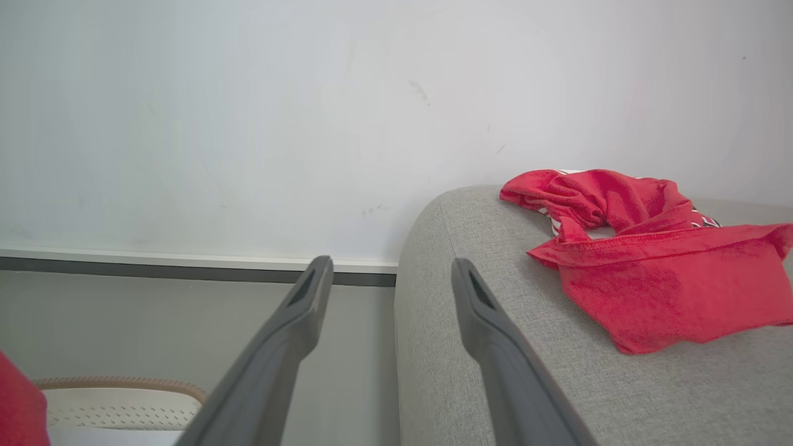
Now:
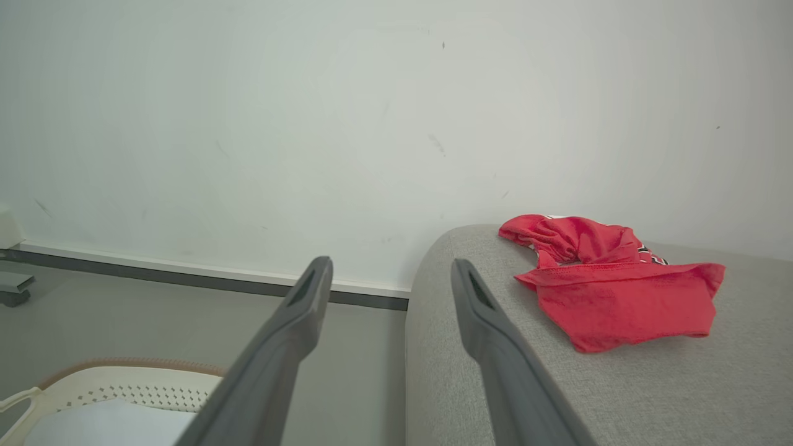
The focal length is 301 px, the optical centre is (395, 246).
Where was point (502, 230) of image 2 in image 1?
[504, 192]
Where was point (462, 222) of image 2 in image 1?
[452, 185]
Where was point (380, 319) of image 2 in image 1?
[367, 299]
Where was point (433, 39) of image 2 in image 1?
out of view
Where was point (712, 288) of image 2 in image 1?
[781, 255]
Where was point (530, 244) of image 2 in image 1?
[541, 207]
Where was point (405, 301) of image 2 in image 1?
[392, 277]
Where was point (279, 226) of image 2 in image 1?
[239, 203]
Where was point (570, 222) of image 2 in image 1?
[592, 176]
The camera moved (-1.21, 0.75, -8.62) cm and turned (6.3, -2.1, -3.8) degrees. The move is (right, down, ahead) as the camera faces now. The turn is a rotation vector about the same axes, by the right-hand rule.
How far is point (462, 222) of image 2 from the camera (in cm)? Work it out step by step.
In image 1: (452, 185)
Lens distortion: small
With the camera's turn undone = (452, 185) rotated by (-6.3, 2.1, 3.8) degrees = (465, 223)
Disparity in x = 465 - 462 = 3 px, too small to triangulate
Depth ≈ 65.9 cm
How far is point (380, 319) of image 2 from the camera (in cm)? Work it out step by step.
In image 1: (367, 299)
Lens distortion: small
With the camera's turn undone = (367, 299) rotated by (-6.3, 2.1, 3.8) degrees = (373, 332)
Disparity in y = 332 - 319 = 13 px
Pixels from centre = 332 - 246 = 86 px
Depth = (focal length × move down - pixels from centre × move ahead) / disparity = (301 × 0.75 - 86 × (-8.62)) / 13 = (225.75 - (-741.32)) / 13 = 967.07 / 13 = 74.4 cm
